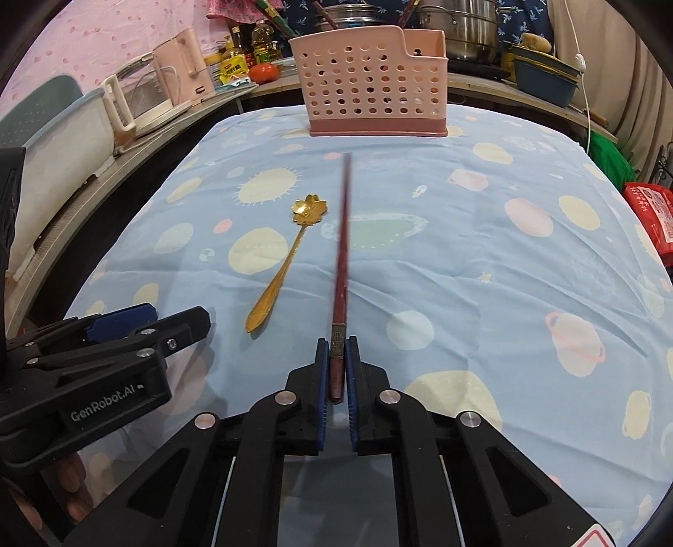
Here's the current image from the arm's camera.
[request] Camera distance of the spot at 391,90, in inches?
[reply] 9.4 inches
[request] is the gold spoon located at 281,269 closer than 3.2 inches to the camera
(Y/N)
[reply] N
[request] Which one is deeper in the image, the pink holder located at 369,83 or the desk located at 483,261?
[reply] the pink holder
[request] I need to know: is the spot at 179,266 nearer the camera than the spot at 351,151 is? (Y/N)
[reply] Y
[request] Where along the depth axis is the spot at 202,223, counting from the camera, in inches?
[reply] 8.7 inches
